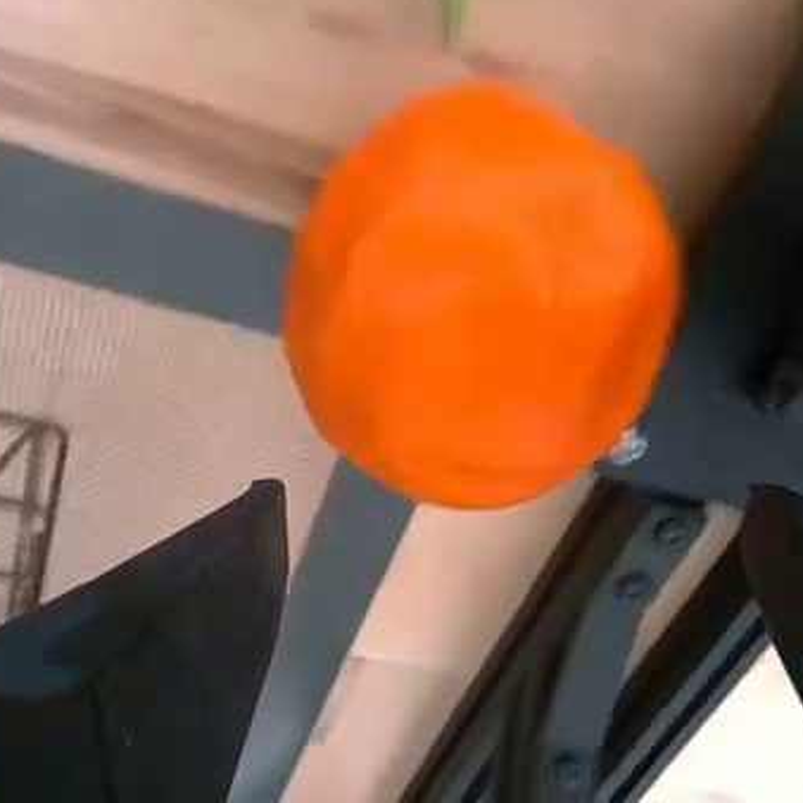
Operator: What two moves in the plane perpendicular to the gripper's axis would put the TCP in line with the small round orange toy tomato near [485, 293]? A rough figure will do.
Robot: 1 cm left; 3 cm up
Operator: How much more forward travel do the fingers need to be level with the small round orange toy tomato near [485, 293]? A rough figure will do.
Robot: Approximately 2 cm
